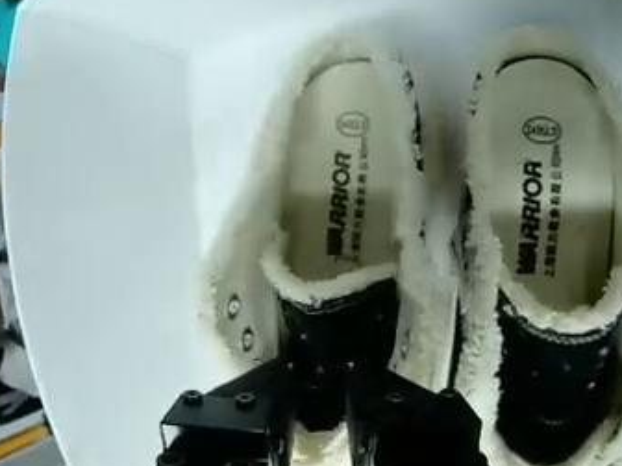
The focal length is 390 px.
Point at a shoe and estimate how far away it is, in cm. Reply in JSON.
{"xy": [350, 126], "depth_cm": 18.7}
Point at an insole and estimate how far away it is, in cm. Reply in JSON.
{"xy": [337, 200], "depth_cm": 19.3}
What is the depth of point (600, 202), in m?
0.135
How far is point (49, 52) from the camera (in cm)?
14.6
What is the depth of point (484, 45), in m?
0.177
